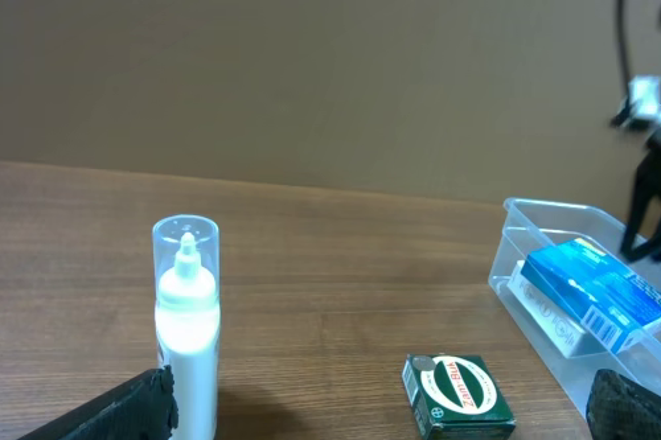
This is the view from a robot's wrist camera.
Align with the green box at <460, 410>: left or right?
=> right
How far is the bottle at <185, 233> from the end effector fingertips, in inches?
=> 5.5
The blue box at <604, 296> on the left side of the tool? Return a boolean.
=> False
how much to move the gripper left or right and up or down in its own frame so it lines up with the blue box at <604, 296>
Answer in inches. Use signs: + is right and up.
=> (7.0, -4.8)
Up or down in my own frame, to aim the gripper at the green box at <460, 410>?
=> down
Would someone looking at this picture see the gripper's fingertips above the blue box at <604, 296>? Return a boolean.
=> False
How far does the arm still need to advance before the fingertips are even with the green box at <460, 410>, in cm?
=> 13.6
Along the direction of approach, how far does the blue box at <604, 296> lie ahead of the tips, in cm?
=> 22.0
